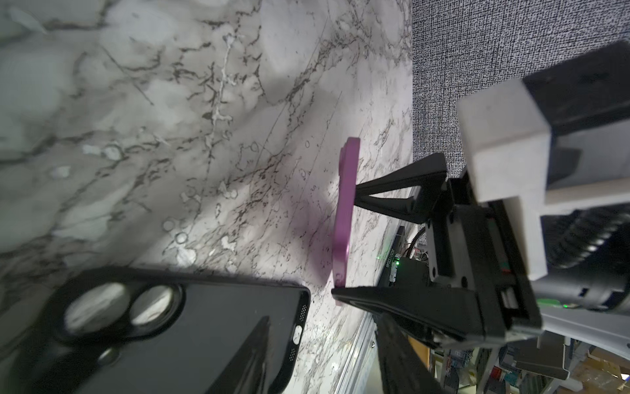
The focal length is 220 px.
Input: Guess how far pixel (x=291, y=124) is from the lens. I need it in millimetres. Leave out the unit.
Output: 157
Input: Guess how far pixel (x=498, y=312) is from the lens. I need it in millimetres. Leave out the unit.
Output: 105
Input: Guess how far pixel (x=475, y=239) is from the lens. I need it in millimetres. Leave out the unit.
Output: 125
